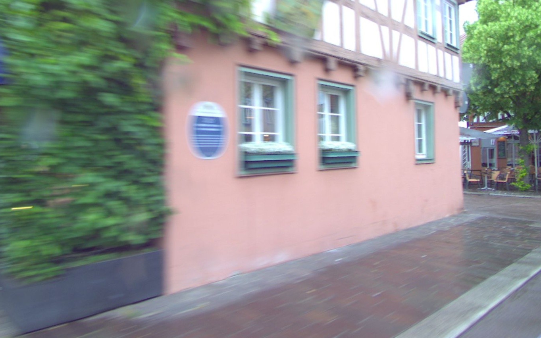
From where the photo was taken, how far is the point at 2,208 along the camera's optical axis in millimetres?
3222

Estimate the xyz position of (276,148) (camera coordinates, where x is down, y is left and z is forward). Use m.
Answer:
(-0.26, -0.06, 5.17)

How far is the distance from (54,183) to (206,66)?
2.03m

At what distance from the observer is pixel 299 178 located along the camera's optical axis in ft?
18.5

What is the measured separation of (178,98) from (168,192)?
959mm

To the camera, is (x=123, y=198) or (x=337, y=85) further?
(x=337, y=85)

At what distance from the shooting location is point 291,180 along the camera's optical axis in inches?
218

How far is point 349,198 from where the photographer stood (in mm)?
6589

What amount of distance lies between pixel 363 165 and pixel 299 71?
2.16 metres

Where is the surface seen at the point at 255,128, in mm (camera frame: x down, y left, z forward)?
(-523, 203, 5218)

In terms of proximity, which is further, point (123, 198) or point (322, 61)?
point (322, 61)

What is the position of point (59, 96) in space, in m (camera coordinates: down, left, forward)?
(-0.62, 1.89, 3.32)

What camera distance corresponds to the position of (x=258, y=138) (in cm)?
530

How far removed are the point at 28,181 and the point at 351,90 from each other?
513 centimetres

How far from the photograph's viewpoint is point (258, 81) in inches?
209

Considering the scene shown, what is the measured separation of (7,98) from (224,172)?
235 cm

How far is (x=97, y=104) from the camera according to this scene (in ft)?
11.9

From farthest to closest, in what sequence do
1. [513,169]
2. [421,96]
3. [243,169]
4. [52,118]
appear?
1. [513,169]
2. [421,96]
3. [243,169]
4. [52,118]

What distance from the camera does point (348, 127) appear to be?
6787 millimetres

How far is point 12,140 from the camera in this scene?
3030 mm

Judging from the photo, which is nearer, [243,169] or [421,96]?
[243,169]

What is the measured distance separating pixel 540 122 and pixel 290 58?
52.9 feet

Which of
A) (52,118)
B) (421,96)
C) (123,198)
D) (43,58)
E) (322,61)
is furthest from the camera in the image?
(421,96)
